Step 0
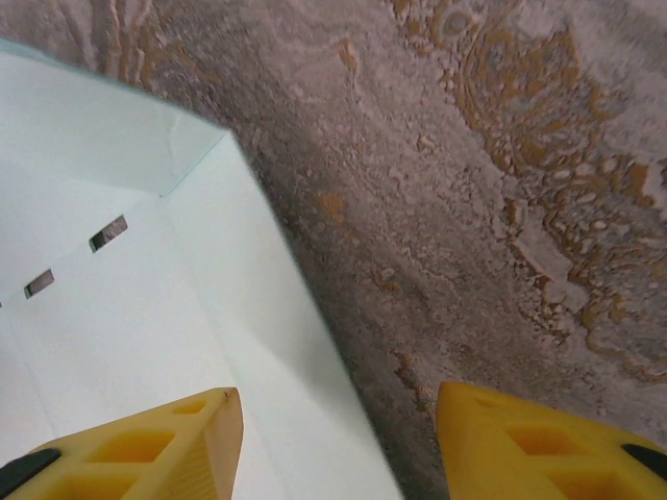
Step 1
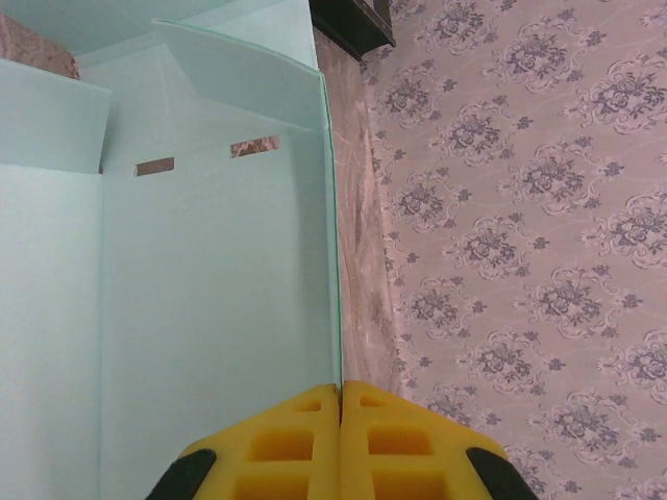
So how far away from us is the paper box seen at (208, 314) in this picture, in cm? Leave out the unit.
15
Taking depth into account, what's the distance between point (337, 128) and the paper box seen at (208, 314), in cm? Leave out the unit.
27
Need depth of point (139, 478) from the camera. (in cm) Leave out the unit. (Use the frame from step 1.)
15
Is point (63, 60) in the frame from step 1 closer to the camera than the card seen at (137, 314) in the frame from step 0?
No.
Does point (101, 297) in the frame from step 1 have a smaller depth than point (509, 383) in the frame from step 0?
No.
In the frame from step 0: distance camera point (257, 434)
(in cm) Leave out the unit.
13
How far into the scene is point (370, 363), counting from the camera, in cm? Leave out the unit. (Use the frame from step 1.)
37
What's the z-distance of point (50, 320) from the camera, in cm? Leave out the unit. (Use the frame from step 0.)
16
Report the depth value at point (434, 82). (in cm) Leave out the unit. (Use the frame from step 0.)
10
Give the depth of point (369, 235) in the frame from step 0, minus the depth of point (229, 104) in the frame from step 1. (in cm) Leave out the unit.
-3
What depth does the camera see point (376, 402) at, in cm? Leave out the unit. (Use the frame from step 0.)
11
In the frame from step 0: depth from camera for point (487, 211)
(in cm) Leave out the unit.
10
